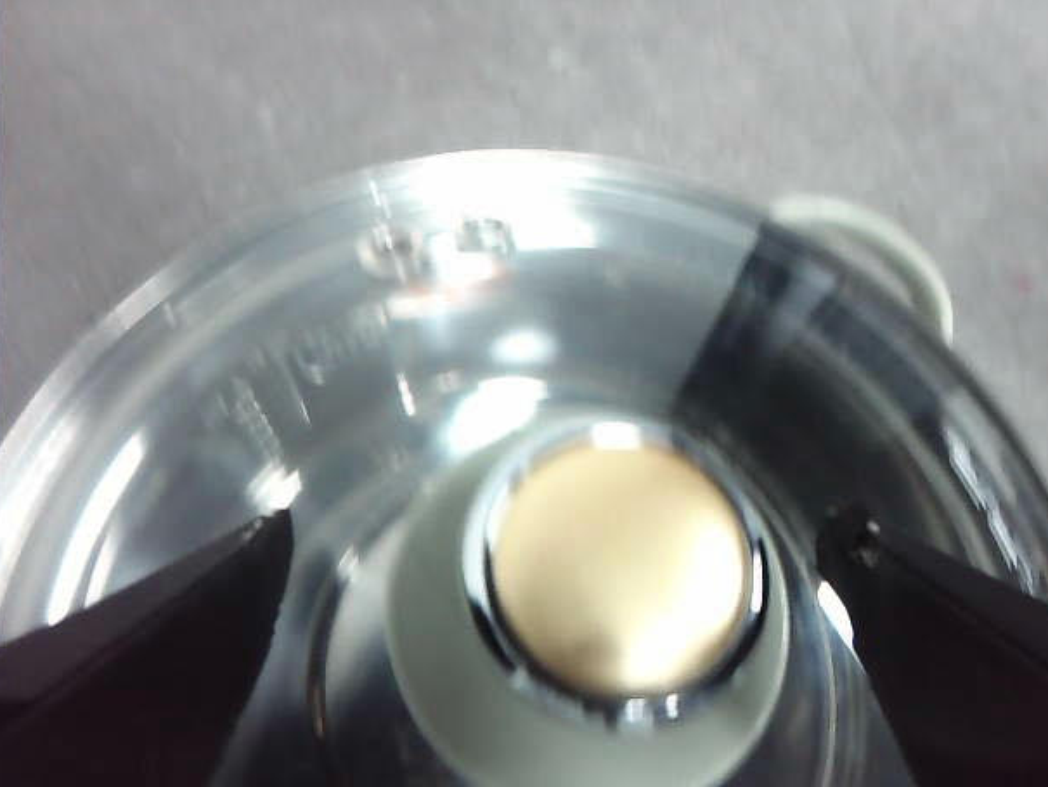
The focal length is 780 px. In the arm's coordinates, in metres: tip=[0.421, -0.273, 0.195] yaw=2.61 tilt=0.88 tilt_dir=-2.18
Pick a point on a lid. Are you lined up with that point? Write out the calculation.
Lid: at (340, 354)
Spot straight below the gripper: (559, 530)
Gap right in the image: about -0.057 m
Gap up in the image: about 0.075 m
Image right, in the arm's axes = (cos(yaw), sin(yaw)) = (cos(2.61), sin(2.61)) = (-0.862, 0.507)
Image up, in the arm's axes = (-sin(yaw), cos(yaw)) = (-0.507, -0.862)
Move = gap right * image right + gap up * image up = -0.057 * (-0.862, 0.507) + 0.075 * (-0.507, -0.862) = (0.011, -0.094) m
Target = tip + move = (0.421, -0.273) + (0.011, -0.094) = (0.432, -0.367) m
Length of the move = sqrt(0.011^2 + (-0.094)^2) = 0.095 m
Lined up (within 0.02 m)? 0.095 >= 0.02, so no
